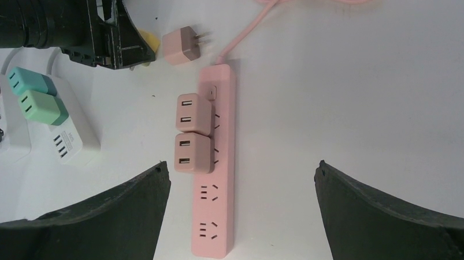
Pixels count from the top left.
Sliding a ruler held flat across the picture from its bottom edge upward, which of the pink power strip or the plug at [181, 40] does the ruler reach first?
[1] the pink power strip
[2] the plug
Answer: [1]
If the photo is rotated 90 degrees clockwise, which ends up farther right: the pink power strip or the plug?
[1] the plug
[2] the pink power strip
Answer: [1]
